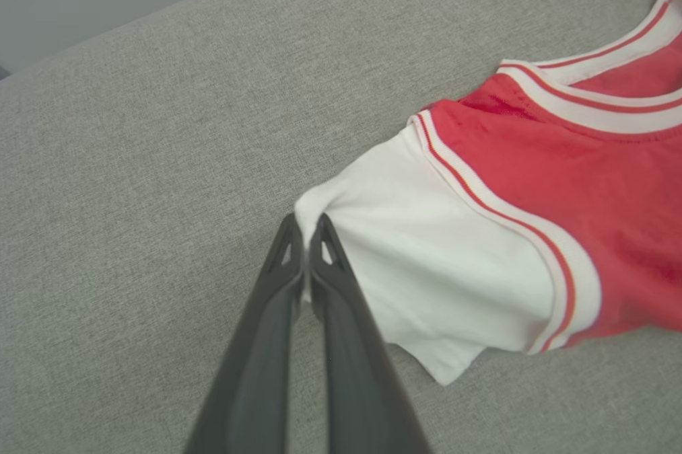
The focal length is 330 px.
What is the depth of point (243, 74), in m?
0.206
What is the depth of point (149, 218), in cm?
18.3
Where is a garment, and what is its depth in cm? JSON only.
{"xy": [528, 214], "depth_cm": 15.7}
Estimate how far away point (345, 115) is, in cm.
19.2
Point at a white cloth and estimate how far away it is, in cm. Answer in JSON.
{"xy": [454, 280], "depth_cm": 13.2}
